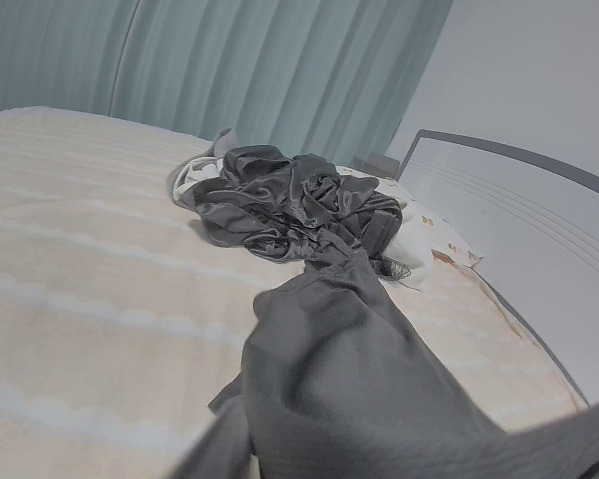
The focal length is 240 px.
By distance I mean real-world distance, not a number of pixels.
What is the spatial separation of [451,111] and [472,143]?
305 millimetres

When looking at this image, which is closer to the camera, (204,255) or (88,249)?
(88,249)

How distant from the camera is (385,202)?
372 mm

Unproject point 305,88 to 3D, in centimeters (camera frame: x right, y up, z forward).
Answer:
(4.7, 87.5, 130.7)

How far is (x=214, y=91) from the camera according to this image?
1.230 m

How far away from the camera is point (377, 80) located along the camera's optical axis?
136.0 cm

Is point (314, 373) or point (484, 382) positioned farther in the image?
point (484, 382)

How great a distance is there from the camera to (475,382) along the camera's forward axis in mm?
227

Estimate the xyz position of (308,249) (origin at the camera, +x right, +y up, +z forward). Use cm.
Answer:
(1.2, -1.3, 32.1)

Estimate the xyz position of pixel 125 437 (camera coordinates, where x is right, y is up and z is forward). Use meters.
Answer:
(-0.081, -0.092, 0.073)

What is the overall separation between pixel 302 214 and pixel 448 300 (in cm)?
33.5

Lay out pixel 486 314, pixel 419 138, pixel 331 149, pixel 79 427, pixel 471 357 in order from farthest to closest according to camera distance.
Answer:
1. pixel 331 149
2. pixel 419 138
3. pixel 486 314
4. pixel 471 357
5. pixel 79 427

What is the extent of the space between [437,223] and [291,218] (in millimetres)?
591

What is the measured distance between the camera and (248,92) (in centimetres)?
126.5

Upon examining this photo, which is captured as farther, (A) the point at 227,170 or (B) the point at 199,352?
(A) the point at 227,170

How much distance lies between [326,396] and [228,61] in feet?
5.133

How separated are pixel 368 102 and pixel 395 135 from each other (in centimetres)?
27.0

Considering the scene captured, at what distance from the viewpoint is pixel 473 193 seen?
0.787 metres

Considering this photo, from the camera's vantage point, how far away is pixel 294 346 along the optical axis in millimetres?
142

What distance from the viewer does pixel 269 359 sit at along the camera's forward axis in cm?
12.5

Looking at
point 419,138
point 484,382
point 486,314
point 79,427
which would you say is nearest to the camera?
point 79,427

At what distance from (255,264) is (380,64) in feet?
5.330

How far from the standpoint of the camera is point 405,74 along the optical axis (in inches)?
53.27
